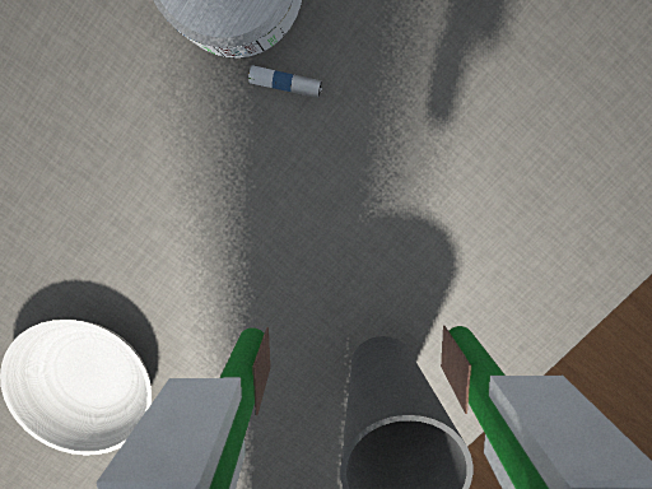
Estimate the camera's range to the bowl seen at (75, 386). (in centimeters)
30.7 cm

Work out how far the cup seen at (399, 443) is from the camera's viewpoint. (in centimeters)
25.6 cm

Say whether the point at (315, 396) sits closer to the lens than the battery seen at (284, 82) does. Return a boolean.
False

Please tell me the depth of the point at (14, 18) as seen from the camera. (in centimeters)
25.3 cm

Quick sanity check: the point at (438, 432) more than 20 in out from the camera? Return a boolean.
False

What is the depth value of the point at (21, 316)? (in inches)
11.8 in

